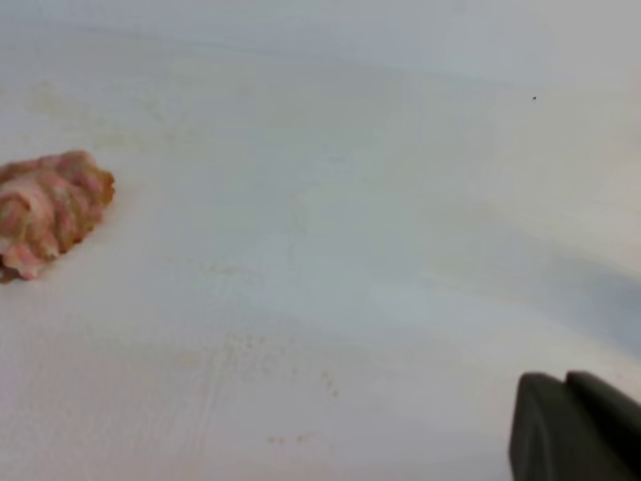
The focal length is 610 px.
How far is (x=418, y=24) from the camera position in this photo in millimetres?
553

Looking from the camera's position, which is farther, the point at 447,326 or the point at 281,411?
the point at 447,326

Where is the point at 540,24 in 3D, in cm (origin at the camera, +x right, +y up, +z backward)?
(20.7, 21.0, -55.2)

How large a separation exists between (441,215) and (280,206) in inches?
4.29

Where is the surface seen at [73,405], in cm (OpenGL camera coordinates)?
(-10.1, -6.3, -26.3)

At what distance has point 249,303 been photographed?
0.323 metres

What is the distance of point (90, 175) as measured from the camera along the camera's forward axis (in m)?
0.333

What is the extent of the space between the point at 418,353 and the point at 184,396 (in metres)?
0.120

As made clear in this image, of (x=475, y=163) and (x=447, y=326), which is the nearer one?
(x=447, y=326)

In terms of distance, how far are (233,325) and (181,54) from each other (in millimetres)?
317

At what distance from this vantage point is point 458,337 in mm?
327

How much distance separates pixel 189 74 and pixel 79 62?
8.7 cm

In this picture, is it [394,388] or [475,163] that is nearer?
[394,388]

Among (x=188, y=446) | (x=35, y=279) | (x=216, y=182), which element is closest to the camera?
(x=188, y=446)

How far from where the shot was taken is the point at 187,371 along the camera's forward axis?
285 mm

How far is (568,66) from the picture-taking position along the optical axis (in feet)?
1.891

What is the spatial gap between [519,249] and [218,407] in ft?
0.738

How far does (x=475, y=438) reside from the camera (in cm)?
28.1

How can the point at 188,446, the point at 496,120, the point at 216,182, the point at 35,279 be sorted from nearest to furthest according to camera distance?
the point at 188,446, the point at 35,279, the point at 216,182, the point at 496,120

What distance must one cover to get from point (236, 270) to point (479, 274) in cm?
14.6

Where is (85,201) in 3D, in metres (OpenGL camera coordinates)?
(-0.123, 0.031, -0.336)

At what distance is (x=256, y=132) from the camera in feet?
1.497

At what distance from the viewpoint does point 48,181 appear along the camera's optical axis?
31.7 cm
